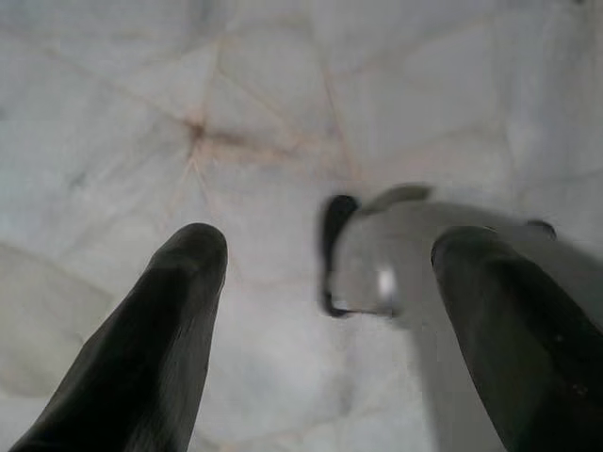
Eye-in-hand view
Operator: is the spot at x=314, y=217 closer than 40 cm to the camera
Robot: no
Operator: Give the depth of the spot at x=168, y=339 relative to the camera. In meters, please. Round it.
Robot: 0.06 m
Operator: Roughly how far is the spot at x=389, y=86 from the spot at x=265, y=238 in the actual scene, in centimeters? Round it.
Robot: 31 cm
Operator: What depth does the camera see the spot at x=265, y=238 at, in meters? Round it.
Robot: 0.61 m
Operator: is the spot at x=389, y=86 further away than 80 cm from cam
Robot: no
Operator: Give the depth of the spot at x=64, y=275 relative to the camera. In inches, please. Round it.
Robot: 25 in
